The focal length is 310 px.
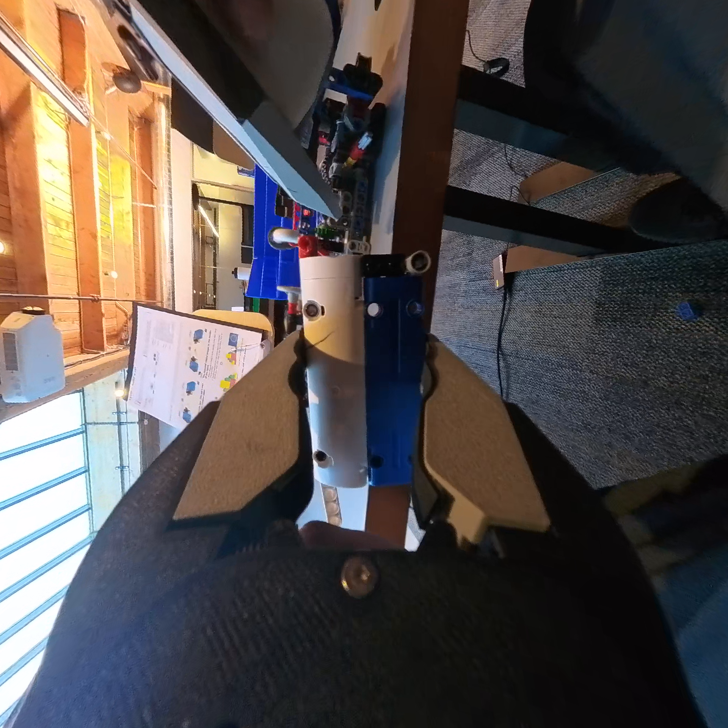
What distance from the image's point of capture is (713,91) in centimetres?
14.1

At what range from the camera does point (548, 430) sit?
84.3 cm

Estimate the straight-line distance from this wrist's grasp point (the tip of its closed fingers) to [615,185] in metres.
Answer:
0.87

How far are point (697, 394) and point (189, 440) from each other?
2.637ft

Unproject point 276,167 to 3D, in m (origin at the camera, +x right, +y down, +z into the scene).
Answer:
(-0.041, -0.091, 0.142)

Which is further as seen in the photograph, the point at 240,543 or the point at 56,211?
the point at 56,211

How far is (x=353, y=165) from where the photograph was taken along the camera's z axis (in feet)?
0.65

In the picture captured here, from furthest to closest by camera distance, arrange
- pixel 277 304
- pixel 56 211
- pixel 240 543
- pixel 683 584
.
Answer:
pixel 56 211, pixel 277 304, pixel 683 584, pixel 240 543

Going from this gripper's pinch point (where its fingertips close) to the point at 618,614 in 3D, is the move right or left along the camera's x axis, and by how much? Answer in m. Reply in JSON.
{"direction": "right", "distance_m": 0.041}

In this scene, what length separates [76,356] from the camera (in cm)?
452.5

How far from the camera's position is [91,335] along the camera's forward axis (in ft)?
15.97

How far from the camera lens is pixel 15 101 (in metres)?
3.27

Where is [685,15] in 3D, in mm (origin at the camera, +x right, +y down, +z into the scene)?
(149, -162, 142)

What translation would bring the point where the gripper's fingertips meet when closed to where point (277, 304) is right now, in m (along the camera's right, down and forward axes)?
(-0.537, -0.355, 1.750)

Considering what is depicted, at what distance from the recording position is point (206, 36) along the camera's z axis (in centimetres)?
10.1

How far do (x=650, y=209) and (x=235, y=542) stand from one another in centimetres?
73.4

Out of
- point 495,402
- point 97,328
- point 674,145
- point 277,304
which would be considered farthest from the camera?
point 97,328

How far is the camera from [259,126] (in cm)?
12.4

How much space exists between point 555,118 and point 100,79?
7.64 meters

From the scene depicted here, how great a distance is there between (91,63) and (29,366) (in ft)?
17.47

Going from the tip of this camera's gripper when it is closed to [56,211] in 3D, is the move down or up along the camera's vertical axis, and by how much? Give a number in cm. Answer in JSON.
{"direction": "up", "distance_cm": 206.5}

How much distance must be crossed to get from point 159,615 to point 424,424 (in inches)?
2.53

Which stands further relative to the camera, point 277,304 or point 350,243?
point 277,304

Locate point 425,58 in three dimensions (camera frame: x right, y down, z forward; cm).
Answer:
(3.3, -16.5, 16.5)

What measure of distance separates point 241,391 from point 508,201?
648 mm

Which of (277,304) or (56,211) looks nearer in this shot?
(277,304)

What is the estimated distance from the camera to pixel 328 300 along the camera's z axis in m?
0.12
